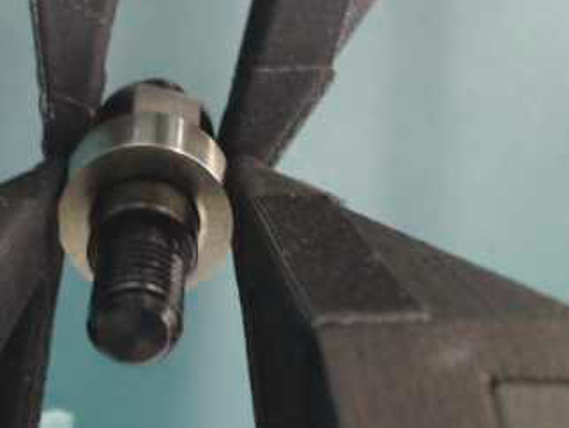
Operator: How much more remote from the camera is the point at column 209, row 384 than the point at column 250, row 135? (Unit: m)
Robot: roughly 0.088m
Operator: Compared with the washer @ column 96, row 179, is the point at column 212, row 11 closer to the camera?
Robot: nope
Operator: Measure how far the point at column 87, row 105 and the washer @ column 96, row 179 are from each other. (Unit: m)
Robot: roughly 0.020m
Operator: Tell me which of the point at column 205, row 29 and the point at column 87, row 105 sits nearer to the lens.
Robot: the point at column 87, row 105
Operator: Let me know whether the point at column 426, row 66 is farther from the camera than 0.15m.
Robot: yep
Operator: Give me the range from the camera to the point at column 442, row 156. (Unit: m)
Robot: roughly 0.325m
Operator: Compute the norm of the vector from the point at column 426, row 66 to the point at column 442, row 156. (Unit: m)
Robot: roughly 0.033m
